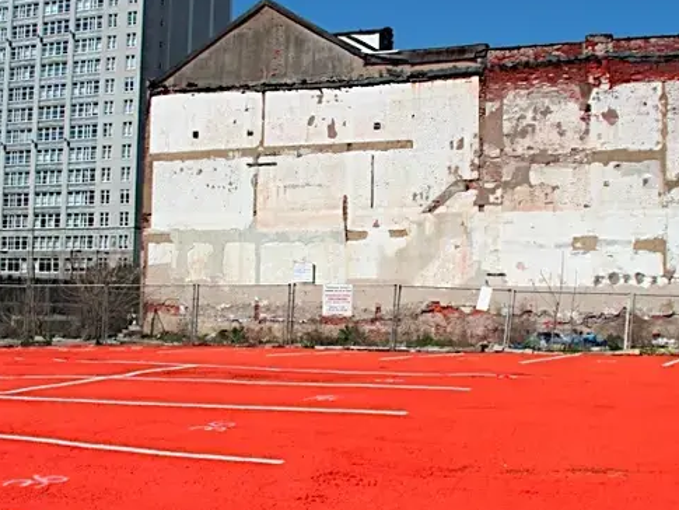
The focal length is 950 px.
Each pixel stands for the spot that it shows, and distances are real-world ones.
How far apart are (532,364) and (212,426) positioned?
10037 mm

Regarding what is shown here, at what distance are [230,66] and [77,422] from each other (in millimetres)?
24199

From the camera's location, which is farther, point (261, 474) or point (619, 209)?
point (619, 209)

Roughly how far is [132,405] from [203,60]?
2367 centimetres

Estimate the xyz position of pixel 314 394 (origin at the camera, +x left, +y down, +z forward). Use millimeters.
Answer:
(356, 1977, 13609)

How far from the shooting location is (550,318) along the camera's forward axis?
2892cm

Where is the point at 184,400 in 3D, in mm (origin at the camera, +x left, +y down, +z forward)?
(2123, 1981, 13170)

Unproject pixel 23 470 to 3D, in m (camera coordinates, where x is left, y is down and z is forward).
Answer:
(2.79, 1.89, 8.55)

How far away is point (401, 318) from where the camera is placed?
3058 centimetres

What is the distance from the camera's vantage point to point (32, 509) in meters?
7.12

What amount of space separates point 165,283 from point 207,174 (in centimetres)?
411

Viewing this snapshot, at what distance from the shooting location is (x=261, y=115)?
33102 mm

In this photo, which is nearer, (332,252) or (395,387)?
(395,387)

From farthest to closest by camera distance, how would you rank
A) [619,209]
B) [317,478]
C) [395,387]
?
[619,209] → [395,387] → [317,478]

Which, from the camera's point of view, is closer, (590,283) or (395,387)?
(395,387)

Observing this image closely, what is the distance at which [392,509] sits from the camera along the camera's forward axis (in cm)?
680

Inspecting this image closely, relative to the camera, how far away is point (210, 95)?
33.9 meters

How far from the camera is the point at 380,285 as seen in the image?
30.7 m

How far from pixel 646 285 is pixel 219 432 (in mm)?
20574

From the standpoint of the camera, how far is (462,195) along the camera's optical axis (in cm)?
3017

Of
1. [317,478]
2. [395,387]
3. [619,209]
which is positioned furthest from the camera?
[619,209]

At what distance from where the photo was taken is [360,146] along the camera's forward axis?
31722mm

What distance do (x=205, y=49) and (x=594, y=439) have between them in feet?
91.2
